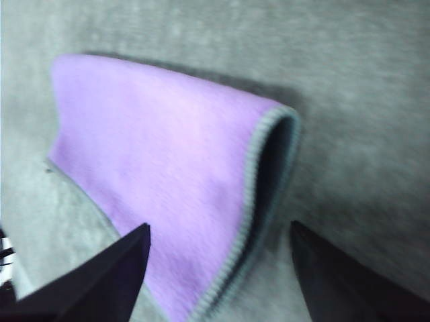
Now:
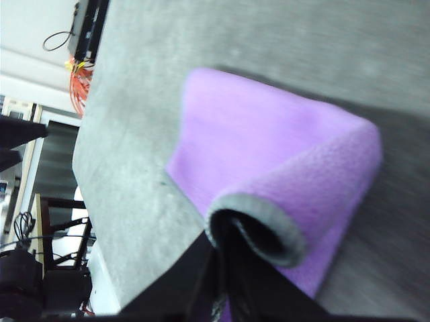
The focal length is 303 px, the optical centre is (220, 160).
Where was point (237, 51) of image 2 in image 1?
[96, 36]
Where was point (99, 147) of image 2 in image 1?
[2, 160]
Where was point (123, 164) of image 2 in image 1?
[24, 168]
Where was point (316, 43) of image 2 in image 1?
[144, 17]
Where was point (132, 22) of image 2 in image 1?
[14, 27]
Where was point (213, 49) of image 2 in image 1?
[79, 38]
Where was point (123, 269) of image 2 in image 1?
[38, 268]
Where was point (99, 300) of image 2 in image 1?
hidden
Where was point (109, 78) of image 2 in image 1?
[2, 87]
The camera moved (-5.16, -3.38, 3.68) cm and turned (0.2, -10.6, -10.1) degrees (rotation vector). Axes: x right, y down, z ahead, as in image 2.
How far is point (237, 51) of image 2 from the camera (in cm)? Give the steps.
Same point in image 1: (96, 36)
Lens distortion: small
With the camera's turn undone = (96, 36) rotated by (-0.2, 10.6, 10.1) degrees = (179, 29)
Disparity in x = 179 - 237 = -58 px
Pixels from centre = 179 - 220 = -41 px
Depth = (focal length * move right - pixels from centre * move ahead) / disparity = (303 * (-5.16) - (-41) * 3.68) / (-58) = (-1563.48 - (-150.88)) / (-58) = -1412.6 / (-58) = 24.4 cm
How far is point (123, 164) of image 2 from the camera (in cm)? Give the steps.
Same point in image 1: (24, 168)
Lens distortion: small
With the camera's turn undone = (24, 168) rotated by (-0.2, 10.6, 10.1) degrees = (97, 142)
Disparity in x = 97 - 123 = -26 px
Pixels from centre = 97 - 220 = -123 px
Depth = (focal length * move right - pixels from centre * move ahead) / disparity = (303 * (-5.16) - (-123) * 3.68) / (-26) = (-1563.48 - (-452.64)) / (-26) = -1110.84 / (-26) = 42.7 cm
